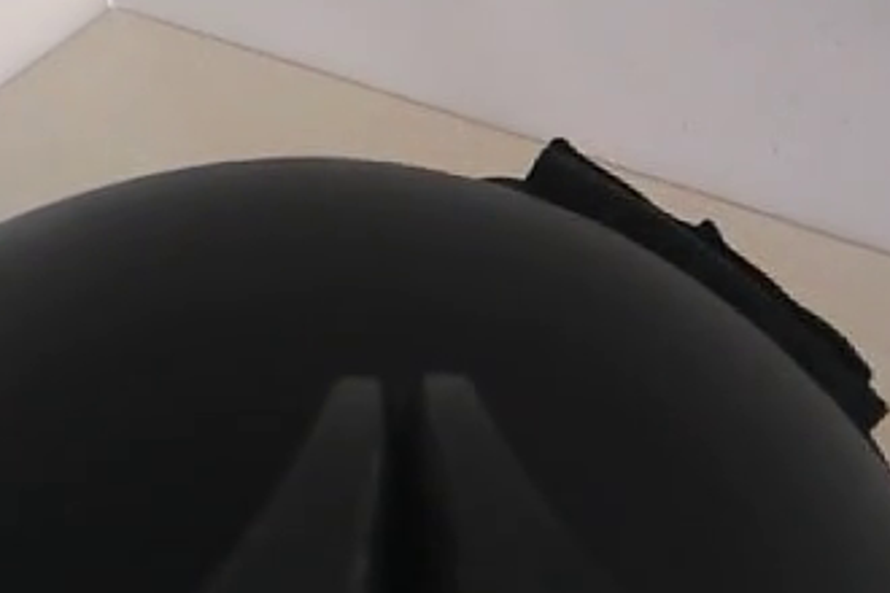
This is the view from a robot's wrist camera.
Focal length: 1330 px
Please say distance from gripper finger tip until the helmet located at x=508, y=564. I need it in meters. My estimate: 0.035 meters.
